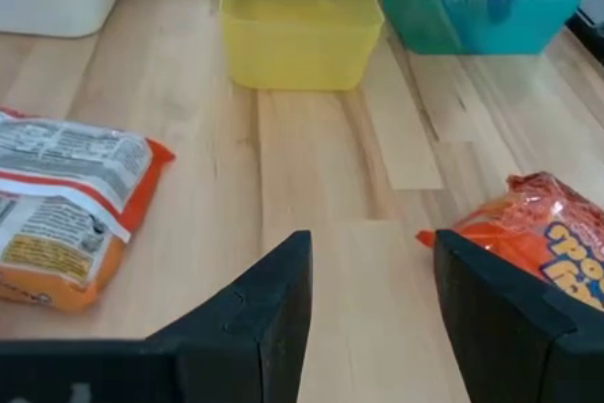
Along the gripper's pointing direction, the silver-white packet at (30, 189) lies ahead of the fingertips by 12 cm.
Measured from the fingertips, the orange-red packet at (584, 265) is 19 cm away.
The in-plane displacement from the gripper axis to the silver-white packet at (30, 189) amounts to 17 cm left and 3 cm down.
